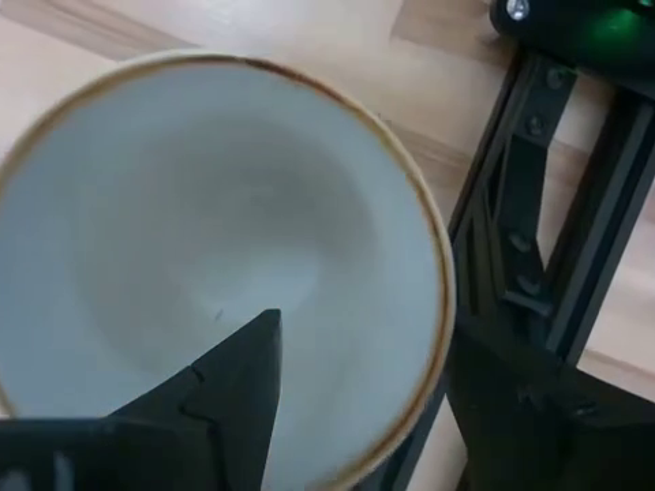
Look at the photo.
**How far back from the lens is point x=377, y=82?**
0.202 metres

**Say how far point x=212, y=358 is from point x=592, y=295.**
0.193 metres

**Does point x=592, y=295 lie beyond 0.46 metres of the camera? True or false?**
false

**Checking: how far is point x=618, y=75 from my camera right now?**
0.190 metres

**Does point x=513, y=285 appear deeper in the image than point x=212, y=358? True or false?**
true

**Estimate how far point x=377, y=82 lies from point x=431, y=142 in the physical scene.**
0.037 metres

